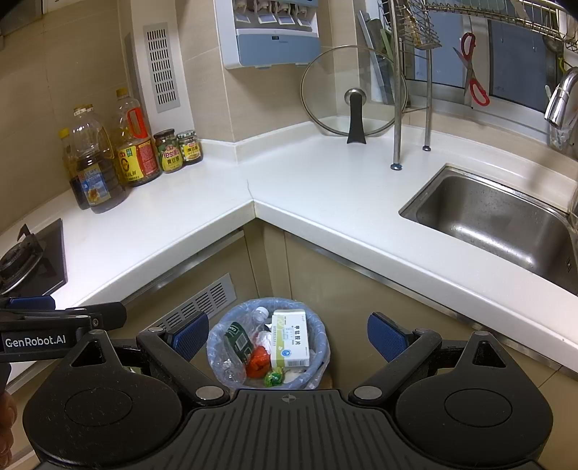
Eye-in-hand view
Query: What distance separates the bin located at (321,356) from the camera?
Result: 53.0 centimetres
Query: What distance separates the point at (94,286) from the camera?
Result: 35.4 centimetres
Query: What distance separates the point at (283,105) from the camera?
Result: 72.4 centimetres
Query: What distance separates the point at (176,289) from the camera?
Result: 49.1 centimetres
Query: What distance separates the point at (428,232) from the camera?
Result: 36.8 centimetres
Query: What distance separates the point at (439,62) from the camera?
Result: 59.9 centimetres
